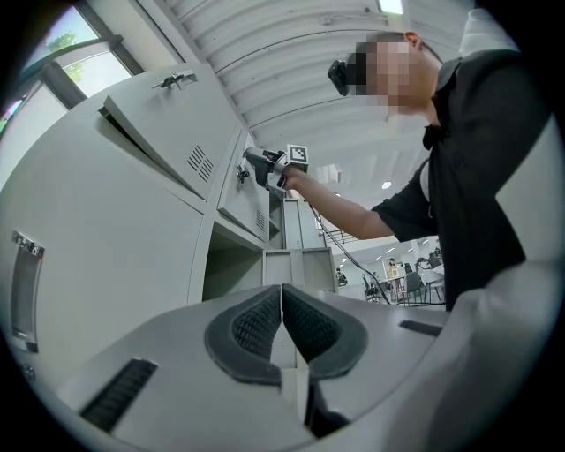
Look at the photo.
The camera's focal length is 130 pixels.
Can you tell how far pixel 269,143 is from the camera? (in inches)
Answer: roughly 63.8 inches
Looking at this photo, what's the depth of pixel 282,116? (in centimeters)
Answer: roughly 129.0 centimeters
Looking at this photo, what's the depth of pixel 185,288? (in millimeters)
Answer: roughly 178 millimeters
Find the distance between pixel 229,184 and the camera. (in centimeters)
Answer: roughly 33.9 centimeters
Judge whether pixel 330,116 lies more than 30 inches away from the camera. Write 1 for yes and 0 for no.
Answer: 1
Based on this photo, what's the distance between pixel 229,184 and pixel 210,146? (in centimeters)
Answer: roughly 11.2 centimeters
